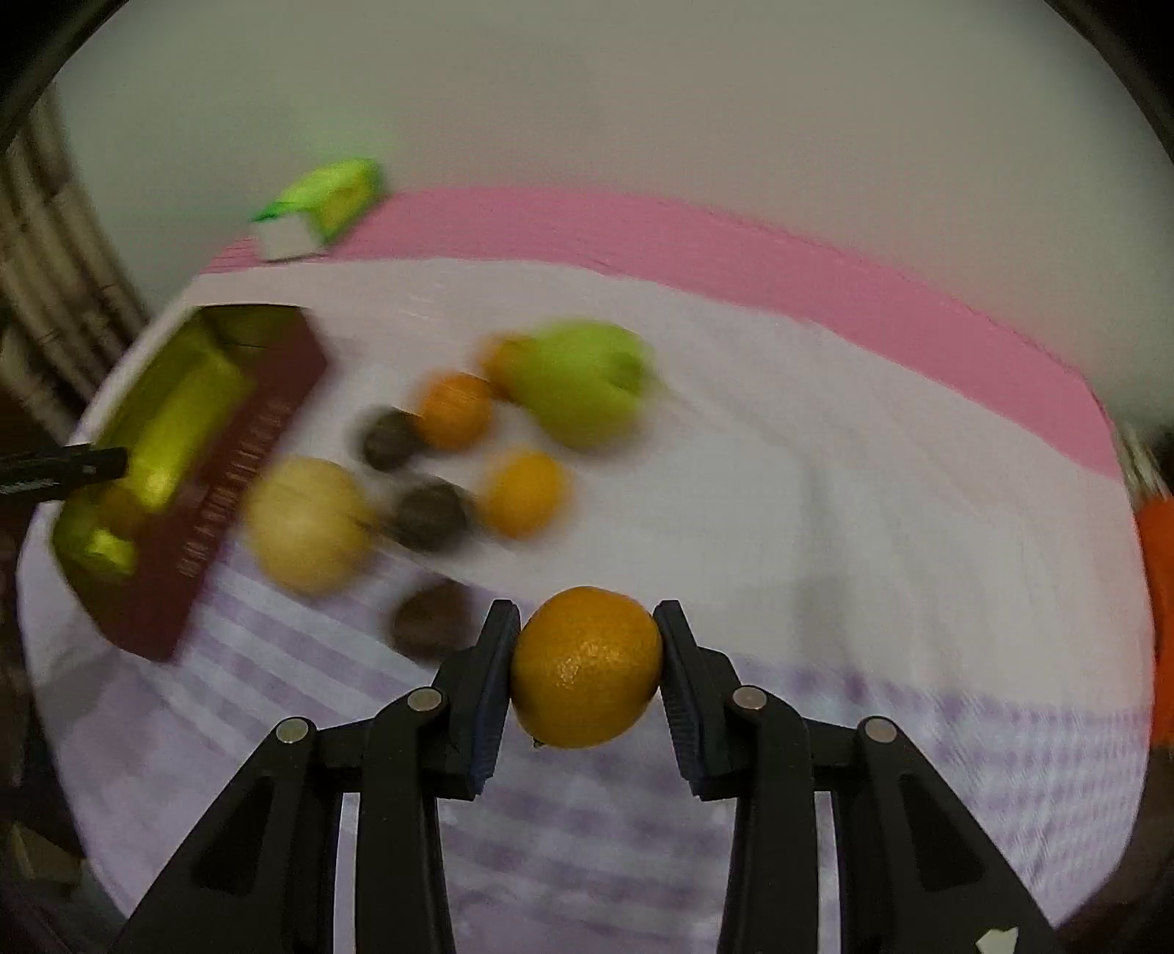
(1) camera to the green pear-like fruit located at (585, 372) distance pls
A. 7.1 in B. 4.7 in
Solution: A
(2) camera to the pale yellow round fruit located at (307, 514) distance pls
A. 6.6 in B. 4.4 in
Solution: A
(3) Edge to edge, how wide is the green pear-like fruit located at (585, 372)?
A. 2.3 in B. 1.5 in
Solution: A
